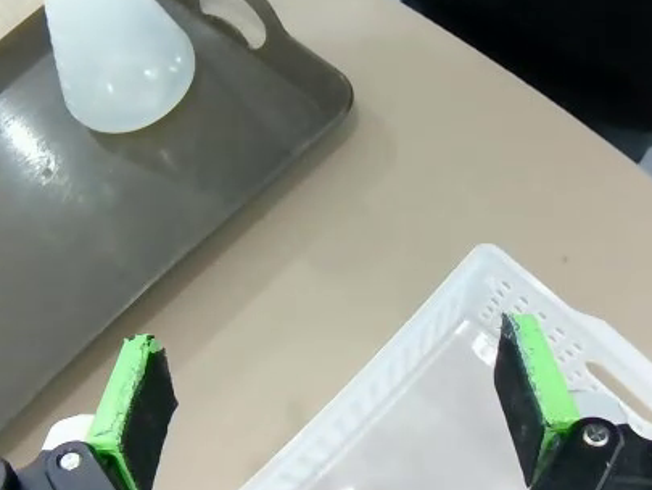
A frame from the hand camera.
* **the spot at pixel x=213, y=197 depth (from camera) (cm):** 38.2
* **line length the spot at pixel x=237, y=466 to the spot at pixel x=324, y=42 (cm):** 30.8
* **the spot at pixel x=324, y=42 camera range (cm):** 43.0
